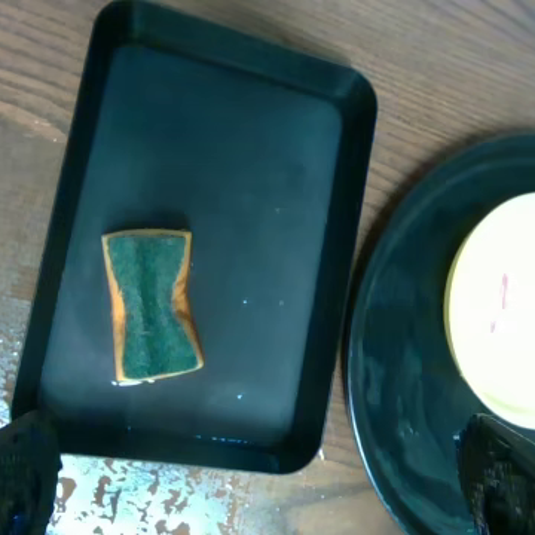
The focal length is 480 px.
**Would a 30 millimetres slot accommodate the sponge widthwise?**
no

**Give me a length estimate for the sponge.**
Somewhere around 91 millimetres.

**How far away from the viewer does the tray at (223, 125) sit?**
Roughly 337 millimetres from the viewpoint.

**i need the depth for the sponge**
Somewhere near 293 millimetres.

